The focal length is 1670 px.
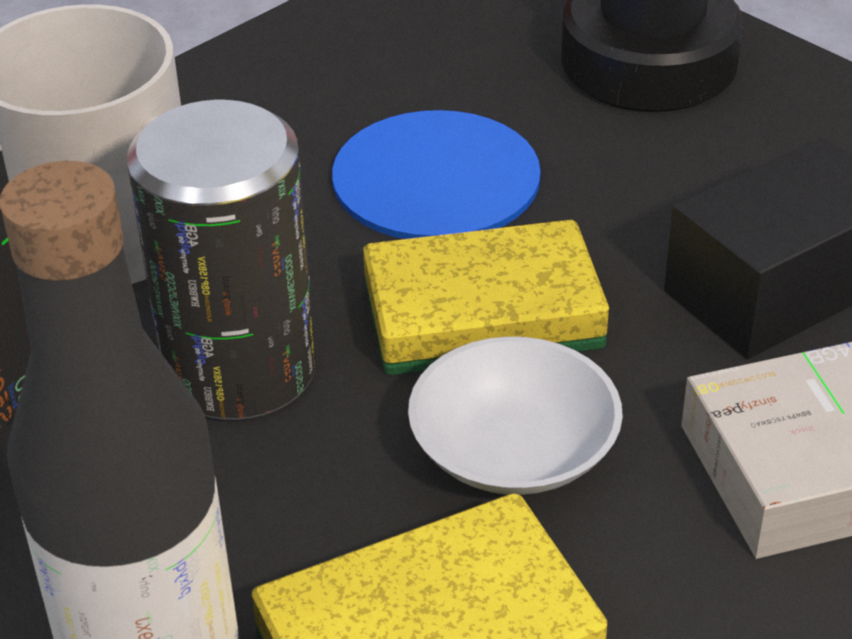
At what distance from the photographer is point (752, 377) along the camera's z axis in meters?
0.675

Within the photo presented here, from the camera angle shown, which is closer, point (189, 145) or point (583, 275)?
point (189, 145)

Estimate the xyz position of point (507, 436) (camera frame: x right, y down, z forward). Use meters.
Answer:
(0.033, 0.048, 0.689)

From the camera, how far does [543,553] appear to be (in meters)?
0.614

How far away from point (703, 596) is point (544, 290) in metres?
0.160

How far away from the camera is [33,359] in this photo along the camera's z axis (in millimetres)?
472

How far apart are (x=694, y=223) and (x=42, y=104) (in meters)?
0.311

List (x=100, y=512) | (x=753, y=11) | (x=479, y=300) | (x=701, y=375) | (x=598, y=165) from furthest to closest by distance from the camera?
(x=753, y=11) → (x=598, y=165) → (x=479, y=300) → (x=701, y=375) → (x=100, y=512)

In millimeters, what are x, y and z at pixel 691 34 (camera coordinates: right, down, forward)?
(136, -146, 857)

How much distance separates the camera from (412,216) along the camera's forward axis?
79.9 cm

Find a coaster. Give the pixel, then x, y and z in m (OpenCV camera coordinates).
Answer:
(435, 175), at (0.005, -0.071, 0.823)

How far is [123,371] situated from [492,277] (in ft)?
0.946

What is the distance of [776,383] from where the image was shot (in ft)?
2.206

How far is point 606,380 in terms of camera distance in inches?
26.92

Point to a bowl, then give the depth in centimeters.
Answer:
(515, 414), 69.8 centimeters

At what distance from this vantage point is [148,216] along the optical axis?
640mm

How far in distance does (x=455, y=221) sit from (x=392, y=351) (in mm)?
106

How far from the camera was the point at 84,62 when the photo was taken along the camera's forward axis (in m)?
0.787

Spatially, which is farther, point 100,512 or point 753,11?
point 753,11
